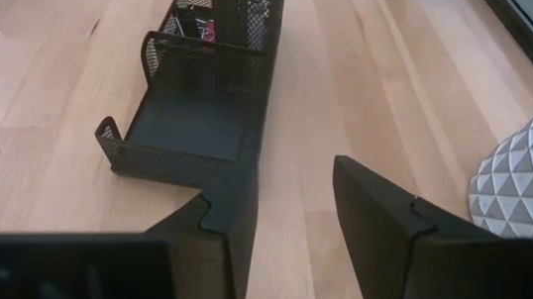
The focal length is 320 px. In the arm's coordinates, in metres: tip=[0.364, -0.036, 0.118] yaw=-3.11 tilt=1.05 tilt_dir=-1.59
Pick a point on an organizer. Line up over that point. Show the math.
Organizer: pixel (201, 96)
Going straight down, the gripper lands at: (263, 276)
Offset right in the image ≈ -0.057 m
Offset up in the image ≈ 0.141 m
Image right, in the arm's axes = (cos(yaw), sin(yaw)) = (cos(-3.11), sin(-3.11)) = (-1.000, -0.032)
Image up, in the arm's axes = (-sin(yaw), cos(yaw)) = (0.032, -1.000)
Move = offset right × image right + offset up × image up = -0.057 × (-1.000, -0.032) + 0.141 × (0.032, -1.000) = (0.062, -0.139) m
Target = tip + move = (0.364, -0.036) + (0.062, -0.139) = (0.426, -0.175) m
Distance to move = √(0.062² + (-0.139)²) = 0.152 m
Lined up before moving (within 0.02 m)? 0.152 ≥ 0.02, so no
